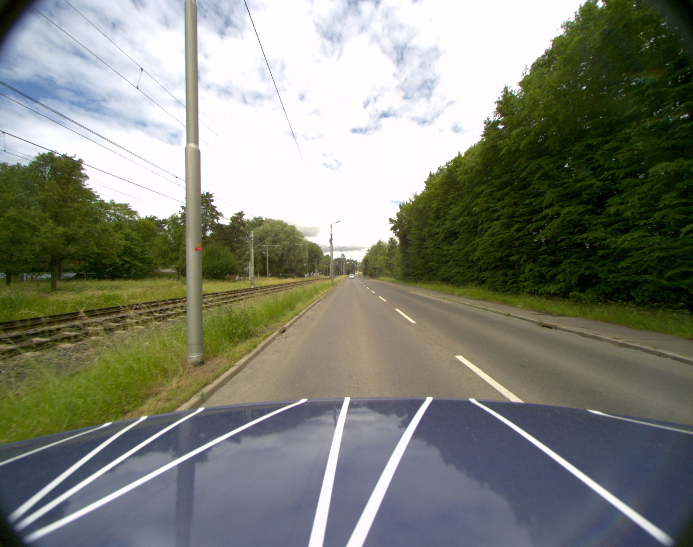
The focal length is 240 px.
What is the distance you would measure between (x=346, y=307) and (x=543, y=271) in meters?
9.76

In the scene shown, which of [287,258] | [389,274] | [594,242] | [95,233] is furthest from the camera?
[287,258]

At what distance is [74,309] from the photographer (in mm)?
13442

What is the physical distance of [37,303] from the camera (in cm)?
1230

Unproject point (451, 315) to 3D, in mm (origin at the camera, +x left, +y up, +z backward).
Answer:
(-4147, -1555, -9765)

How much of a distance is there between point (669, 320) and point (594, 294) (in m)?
2.65

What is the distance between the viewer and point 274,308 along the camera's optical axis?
878 cm

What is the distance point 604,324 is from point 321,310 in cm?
982

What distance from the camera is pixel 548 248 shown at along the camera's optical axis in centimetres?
1150

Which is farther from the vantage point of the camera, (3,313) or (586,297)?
(3,313)

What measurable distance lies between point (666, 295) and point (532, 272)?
5189 mm

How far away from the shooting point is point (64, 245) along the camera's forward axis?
16906mm

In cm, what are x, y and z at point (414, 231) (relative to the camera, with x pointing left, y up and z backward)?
(-805, 537, -2943)

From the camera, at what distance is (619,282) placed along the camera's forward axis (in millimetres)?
8871

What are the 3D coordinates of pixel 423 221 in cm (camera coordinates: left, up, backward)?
(-866, 620, -2772)

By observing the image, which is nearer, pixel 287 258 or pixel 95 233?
pixel 95 233

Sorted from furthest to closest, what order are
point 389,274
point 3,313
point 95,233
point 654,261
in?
point 389,274, point 95,233, point 3,313, point 654,261

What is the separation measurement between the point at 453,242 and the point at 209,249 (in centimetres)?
3853

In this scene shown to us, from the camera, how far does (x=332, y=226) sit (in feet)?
113

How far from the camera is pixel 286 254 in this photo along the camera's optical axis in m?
66.5

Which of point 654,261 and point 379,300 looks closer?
point 654,261

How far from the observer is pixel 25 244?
15791 mm

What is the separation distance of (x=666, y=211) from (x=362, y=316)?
33.9 feet
